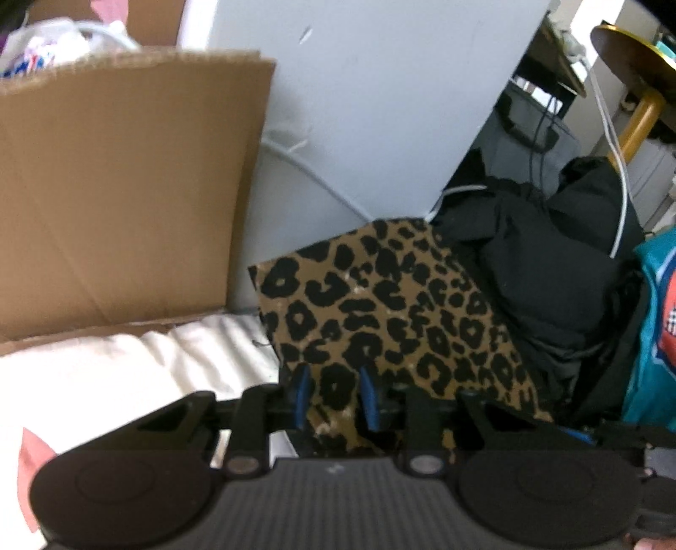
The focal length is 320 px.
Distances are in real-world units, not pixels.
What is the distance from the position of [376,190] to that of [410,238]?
4.6 cm

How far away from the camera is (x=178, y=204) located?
144 millimetres

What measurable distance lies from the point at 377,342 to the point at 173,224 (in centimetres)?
13.3

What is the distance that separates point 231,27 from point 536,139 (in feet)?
1.735

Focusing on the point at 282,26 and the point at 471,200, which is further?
the point at 471,200

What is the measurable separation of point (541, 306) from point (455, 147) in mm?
184

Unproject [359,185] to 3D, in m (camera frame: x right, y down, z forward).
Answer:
(0.018, -0.072, 0.222)

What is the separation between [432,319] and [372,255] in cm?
5.9

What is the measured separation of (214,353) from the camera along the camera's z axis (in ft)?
0.685

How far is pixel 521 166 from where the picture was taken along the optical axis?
0.437 meters

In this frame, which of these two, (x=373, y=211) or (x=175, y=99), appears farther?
(x=373, y=211)

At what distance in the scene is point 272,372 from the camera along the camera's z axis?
0.720ft

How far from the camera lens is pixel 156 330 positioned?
206 mm

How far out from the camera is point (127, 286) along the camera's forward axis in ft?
0.560

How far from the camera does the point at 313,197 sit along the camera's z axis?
0.214 m

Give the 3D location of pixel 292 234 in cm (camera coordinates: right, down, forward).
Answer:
(-3.2, -3.6, 23.0)

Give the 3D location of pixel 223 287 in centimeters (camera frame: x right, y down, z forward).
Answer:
(-8.4, 0.4, 22.0)

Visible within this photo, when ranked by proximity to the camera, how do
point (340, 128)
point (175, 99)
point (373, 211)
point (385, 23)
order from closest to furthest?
point (175, 99)
point (385, 23)
point (340, 128)
point (373, 211)

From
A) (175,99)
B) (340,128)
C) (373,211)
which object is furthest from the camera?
(373,211)

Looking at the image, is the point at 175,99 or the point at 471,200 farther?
the point at 471,200

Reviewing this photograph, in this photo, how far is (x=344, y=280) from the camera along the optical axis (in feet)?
0.624

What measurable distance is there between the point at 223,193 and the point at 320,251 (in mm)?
70

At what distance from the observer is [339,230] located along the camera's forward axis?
245mm
